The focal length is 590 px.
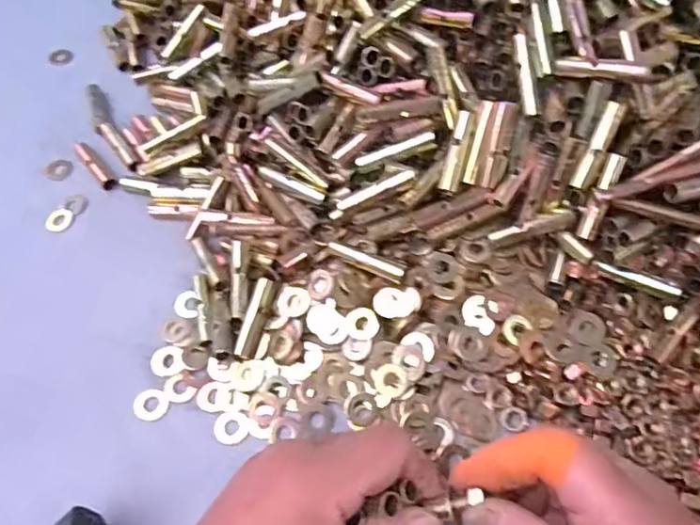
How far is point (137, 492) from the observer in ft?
0.937

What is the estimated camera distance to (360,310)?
12.22 inches

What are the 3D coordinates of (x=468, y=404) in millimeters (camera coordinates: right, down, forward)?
(60, 72, 297)

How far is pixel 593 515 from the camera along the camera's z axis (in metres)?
0.211

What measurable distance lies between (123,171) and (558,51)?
0.268 m

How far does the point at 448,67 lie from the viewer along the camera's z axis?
309 millimetres

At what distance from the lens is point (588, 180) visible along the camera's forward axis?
28.7 cm

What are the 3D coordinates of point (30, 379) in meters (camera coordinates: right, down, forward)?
(-0.161, 0.059, 0.304)

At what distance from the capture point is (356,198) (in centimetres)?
31.3

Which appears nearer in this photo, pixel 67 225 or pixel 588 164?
pixel 588 164

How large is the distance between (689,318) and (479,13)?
0.610 ft

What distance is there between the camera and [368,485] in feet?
0.741

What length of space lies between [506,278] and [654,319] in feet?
0.262

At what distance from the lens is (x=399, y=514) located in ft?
0.780

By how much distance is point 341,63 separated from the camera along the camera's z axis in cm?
34.2

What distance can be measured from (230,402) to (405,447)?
0.367ft

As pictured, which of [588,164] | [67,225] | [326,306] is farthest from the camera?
[67,225]

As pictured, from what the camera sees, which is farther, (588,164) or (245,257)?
(245,257)

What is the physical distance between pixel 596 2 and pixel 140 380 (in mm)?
305

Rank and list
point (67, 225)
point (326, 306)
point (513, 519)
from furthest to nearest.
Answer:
point (67, 225) > point (326, 306) > point (513, 519)

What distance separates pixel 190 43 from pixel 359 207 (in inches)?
7.44

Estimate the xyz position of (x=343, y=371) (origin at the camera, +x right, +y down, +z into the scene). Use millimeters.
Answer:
(-3, 56, 307)

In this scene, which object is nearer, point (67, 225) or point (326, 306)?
point (326, 306)
